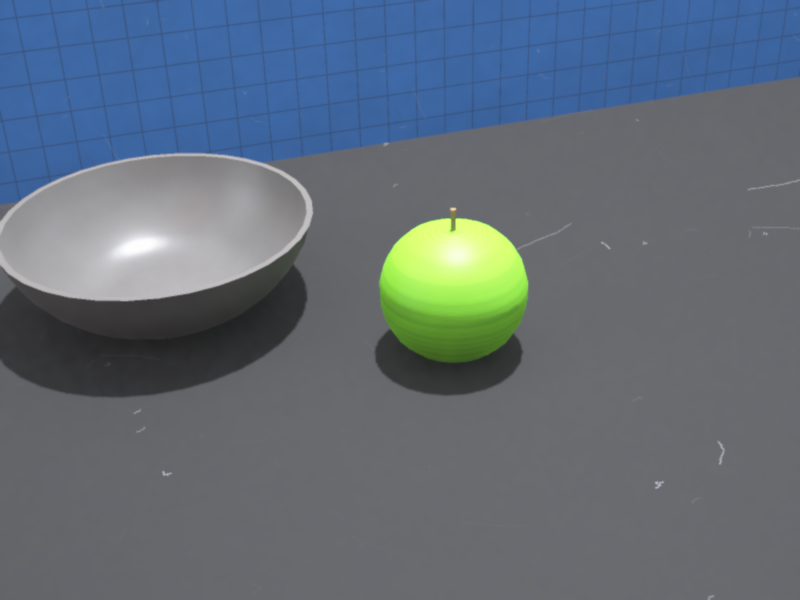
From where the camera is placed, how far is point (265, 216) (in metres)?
0.596

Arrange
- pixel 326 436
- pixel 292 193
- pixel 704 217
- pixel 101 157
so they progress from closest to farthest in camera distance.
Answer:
pixel 326 436
pixel 292 193
pixel 704 217
pixel 101 157

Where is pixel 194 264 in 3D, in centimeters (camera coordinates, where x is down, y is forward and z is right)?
(-1.9, 59.7, -10.7)

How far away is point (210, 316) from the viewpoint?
1.675 ft

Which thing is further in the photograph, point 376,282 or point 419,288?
point 376,282

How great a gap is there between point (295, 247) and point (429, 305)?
0.258 ft

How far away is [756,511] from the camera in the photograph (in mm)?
432

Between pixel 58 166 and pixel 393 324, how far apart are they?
1.567 feet

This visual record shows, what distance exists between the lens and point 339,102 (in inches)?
36.81

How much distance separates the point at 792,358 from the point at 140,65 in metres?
0.553

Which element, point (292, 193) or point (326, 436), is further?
point (292, 193)

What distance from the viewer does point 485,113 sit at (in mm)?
983

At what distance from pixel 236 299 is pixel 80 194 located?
140 millimetres

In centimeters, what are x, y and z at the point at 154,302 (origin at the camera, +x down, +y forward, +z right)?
(0.1, 48.9, -10.5)

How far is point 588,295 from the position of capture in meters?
0.567

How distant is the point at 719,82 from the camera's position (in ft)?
3.427

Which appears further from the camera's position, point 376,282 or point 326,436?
point 376,282

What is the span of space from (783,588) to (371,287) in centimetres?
25.8

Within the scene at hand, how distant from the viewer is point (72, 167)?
0.890 m

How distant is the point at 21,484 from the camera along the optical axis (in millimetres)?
457

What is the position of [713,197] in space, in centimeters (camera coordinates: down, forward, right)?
(-5.9, 65.5, 18.0)

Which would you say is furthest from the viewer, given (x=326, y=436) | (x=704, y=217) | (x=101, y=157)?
(x=101, y=157)

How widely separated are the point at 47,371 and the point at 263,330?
0.101m
